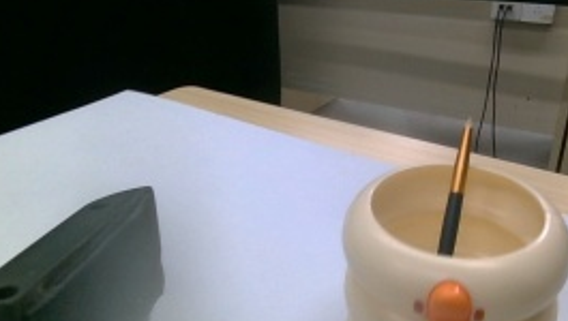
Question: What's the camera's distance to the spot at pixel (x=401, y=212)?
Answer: approx. 0.24 m

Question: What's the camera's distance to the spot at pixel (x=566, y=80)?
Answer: approx. 1.29 m

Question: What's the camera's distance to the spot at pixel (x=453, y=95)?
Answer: approx. 1.52 m

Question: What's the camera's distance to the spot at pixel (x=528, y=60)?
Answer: approx. 1.33 m

